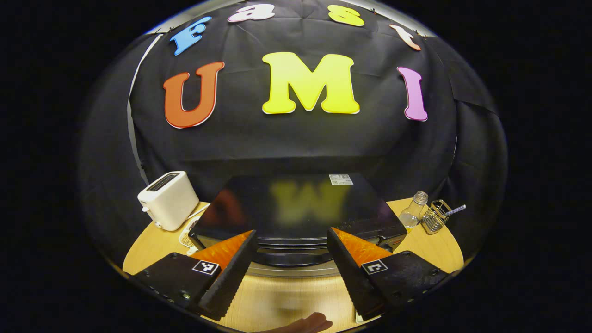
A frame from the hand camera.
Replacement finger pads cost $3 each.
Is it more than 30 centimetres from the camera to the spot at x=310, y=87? yes
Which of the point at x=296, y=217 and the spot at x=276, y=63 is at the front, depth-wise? the point at x=296, y=217
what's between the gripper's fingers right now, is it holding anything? nothing, not holding anything
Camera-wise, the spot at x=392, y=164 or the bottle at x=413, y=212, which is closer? the bottle at x=413, y=212
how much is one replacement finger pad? One replacement finger pad costs $3.
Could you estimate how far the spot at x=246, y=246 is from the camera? around 10.6 centimetres
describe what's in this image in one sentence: A fisheye view of a wooden table with a white toaster-like appliance, a flat black glossy object, a clear glass container and a small metal rack, with colorful letters on a black cloth behind and two gripper fingers in front.
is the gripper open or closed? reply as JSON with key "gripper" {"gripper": "open"}
